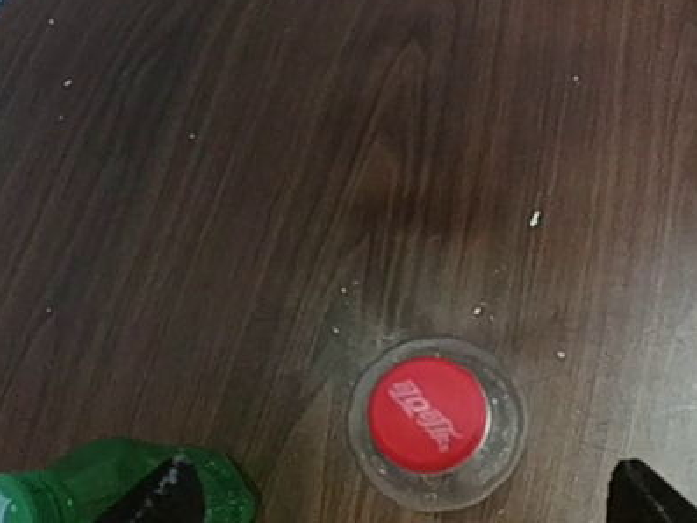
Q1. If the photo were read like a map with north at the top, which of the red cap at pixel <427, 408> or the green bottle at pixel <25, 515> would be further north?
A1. The red cap.

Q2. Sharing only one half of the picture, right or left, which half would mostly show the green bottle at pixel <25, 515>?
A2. Left.

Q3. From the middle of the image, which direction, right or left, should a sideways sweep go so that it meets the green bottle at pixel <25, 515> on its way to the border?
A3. Left.

